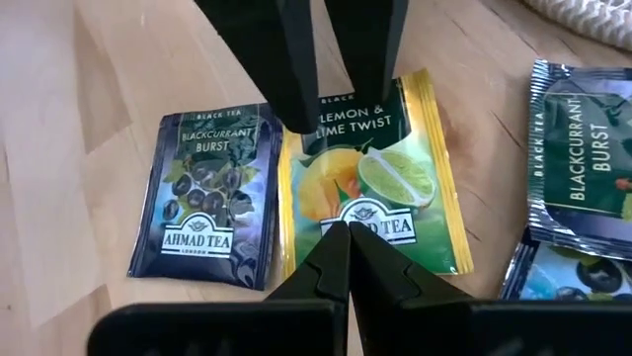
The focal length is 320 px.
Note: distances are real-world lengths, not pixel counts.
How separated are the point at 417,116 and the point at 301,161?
0.046 metres

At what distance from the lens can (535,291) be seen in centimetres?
9.3

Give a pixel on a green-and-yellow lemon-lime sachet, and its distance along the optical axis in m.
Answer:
(370, 193), 0.111 m

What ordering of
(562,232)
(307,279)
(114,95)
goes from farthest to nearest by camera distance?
(114,95) > (562,232) > (307,279)

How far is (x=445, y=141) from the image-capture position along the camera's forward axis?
0.119m

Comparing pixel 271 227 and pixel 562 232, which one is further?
pixel 271 227

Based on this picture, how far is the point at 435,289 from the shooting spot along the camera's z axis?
6.2cm

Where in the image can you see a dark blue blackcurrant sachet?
[206,214]

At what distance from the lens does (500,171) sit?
111 mm

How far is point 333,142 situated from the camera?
121 mm

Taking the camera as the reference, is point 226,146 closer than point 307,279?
No

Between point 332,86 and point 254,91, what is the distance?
0.126 ft

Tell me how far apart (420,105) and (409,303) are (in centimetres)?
8.2

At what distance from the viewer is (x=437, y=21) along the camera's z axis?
136mm

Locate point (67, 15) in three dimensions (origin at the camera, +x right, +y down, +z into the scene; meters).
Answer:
(-0.172, -0.110, 0.214)

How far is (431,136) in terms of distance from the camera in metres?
0.114

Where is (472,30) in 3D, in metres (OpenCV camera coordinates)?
(0.061, -0.061, 0.130)

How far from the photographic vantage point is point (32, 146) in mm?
183

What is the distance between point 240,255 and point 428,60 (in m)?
0.108
